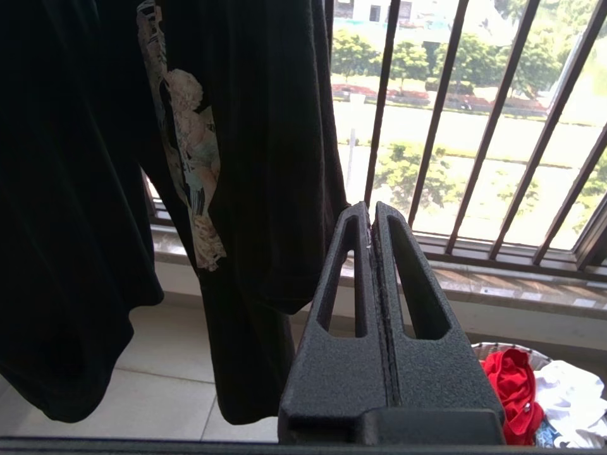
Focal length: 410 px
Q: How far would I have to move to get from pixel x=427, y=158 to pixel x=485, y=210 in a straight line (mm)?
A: 262 millimetres
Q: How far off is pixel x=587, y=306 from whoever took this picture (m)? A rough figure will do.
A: 1.10 metres
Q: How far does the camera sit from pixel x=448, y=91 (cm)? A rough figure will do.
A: 89 centimetres
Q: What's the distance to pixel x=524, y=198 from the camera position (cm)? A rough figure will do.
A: 106 centimetres
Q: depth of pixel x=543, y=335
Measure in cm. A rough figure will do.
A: 122 centimetres
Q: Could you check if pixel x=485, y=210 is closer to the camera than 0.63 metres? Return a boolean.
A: False
